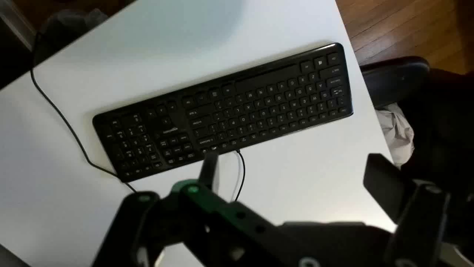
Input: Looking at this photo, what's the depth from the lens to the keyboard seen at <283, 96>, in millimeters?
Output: about 479 mm
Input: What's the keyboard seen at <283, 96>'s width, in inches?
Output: about 5.2 in
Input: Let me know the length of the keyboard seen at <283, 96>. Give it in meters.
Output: about 0.449 m
